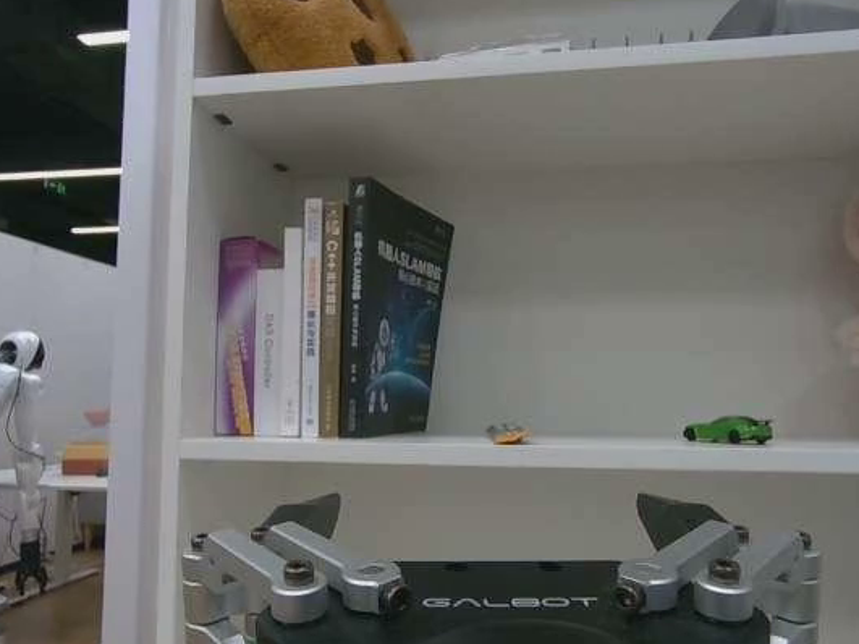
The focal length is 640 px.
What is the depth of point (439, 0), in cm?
83.2
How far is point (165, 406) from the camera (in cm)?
59.4
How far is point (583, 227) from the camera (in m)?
0.774
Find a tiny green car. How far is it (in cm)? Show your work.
Pixel: (736, 431)
Endpoints: (685, 430), (770, 430)
Size in the image = 770 - 685 = 85 px
Real size ~ 7.5 cm
Distance = focal length * real size / size in the image = 640 * 7.5 / 85 = 56.5 cm
